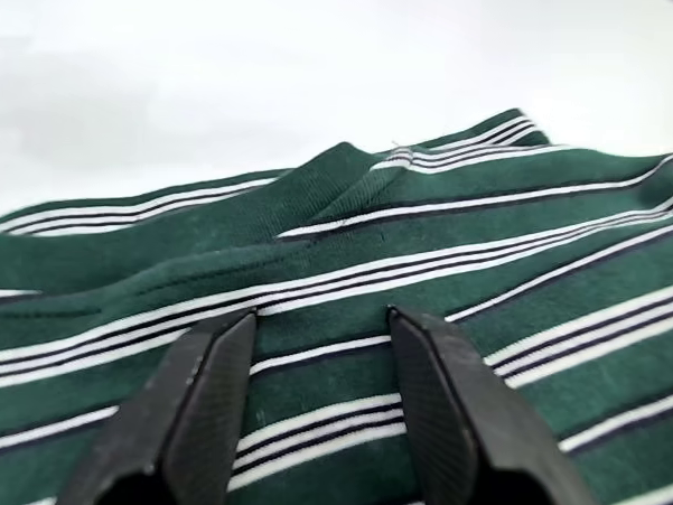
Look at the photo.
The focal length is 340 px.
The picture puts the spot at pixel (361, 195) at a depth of 11.2 cm.
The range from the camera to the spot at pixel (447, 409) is 6.0 cm.
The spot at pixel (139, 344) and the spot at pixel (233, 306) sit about 2.7 cm from each other.
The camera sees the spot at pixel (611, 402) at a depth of 8.3 cm.
